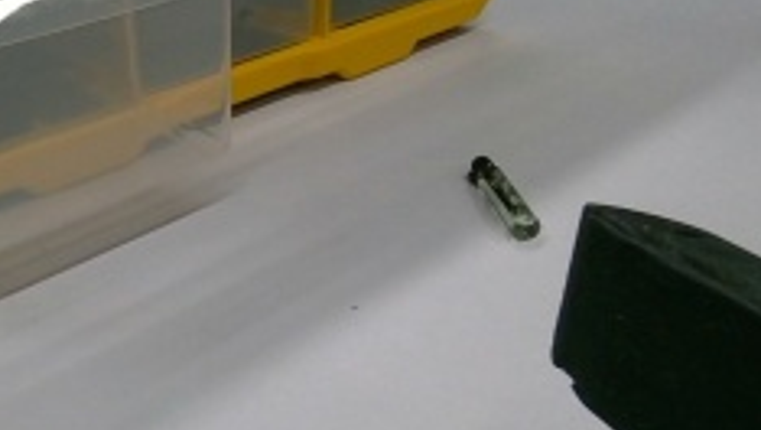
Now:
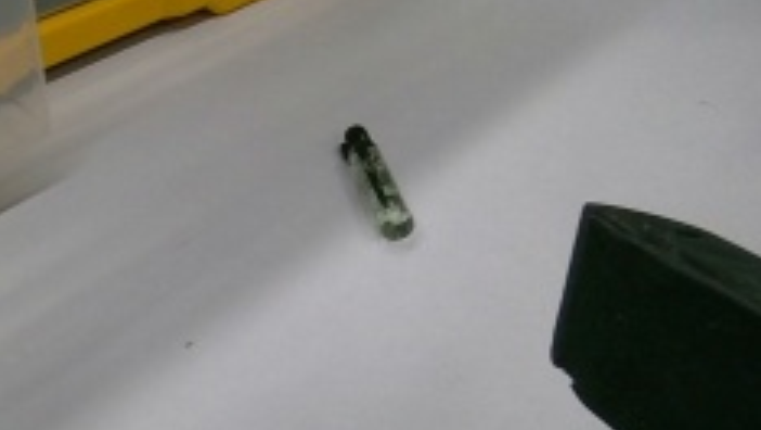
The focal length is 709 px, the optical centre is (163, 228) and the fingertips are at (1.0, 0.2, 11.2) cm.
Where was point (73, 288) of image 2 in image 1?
[247, 271]
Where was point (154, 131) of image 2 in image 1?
[303, 163]
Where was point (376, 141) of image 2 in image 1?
[500, 167]
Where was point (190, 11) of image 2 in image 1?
[323, 74]
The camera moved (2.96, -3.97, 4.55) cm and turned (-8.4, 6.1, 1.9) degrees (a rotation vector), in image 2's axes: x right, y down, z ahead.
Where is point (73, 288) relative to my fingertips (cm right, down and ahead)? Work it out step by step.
Match in image 1: (247, 271)
Lens distortion: small
Without the rotation = (247, 271) rotated by (8.4, -6.1, -1.9) degrees = (171, 165)
Shift in y = 165 - 288 = -123 px
Pixels from centre = 165 - 228 = -63 px
Depth = (focal length * move down - pixels from centre * move ahead) / shift = (709 * (-3.97) - (-63) * 4.55) / (-123) = (-2814.73 - (-286.65)) / (-123) = -2528.08 / (-123) = 20.6 cm
Right of the camera = (x - centre x) * depth / focal length = (73 - 163) * 20.6 / 709 = -2.6 cm
Down from the camera = (y - centre y) * depth / focal length = (288 - 228) * 20.6 / 709 = 1.7 cm
Offset = (right, down, depth) - fingertips = (-2.6, 1.7, 20.6) - (1.0, 0.2, 11.2) = (-3.6, 1.5, 9.4) cm
Between the fingers? no
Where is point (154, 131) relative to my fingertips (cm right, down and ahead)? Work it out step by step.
Match in image 1: (303, 163)
Lens distortion: small
Without the rotation = (303, 163) rotated by (8.4, -6.1, -1.9) degrees = (224, 54)
Shift in y = 54 - 131 = -77 px
Pixels from centre = 54 - 228 = -174 px
Depth = (focal length * move down - pixels from centre * move ahead) / shift = (709 * (-3.97) - (-174) * 4.55) / (-77) = (-2814.73 - (-791.7)) / (-77) = -2023.03 / (-77) = 26.3 cm
Right of the camera = (x - centre x) * depth / focal length = (154 - 163) * 26.3 / 709 = -0.3 cm
Down from the camera = (y - centre y) * depth / focal length = (131 - 228) * 26.3 / 709 = -3.6 cm
Offset = (right, down, depth) - fingertips = (-0.3, -3.6, 26.3) - (1.0, 0.2, 11.2) = (-1.3, -3.8, 15.1) cm
Between the fingers? no
